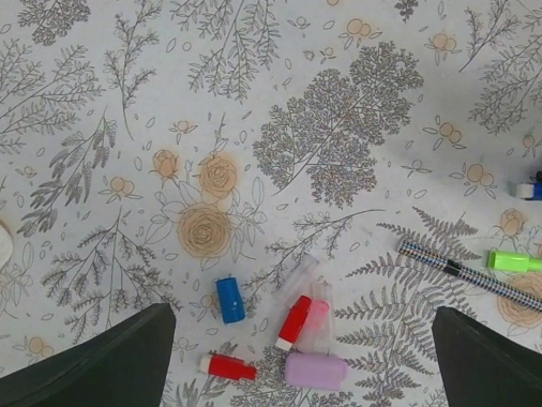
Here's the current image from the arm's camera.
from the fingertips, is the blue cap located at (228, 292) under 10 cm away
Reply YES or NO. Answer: NO
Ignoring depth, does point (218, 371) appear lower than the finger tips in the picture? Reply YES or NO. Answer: YES.
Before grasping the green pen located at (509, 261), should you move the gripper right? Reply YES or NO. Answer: YES
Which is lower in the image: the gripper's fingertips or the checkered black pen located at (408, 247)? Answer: The gripper's fingertips are lower in the image.
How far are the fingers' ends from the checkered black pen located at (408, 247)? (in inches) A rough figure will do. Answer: The distance from the fingertips to the checkered black pen located at (408, 247) is 7 in.
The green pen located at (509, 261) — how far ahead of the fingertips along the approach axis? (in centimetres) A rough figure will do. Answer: Counting only the direction the gripper points, the green pen located at (509, 261) is ahead of the jaw tips by 12 cm.
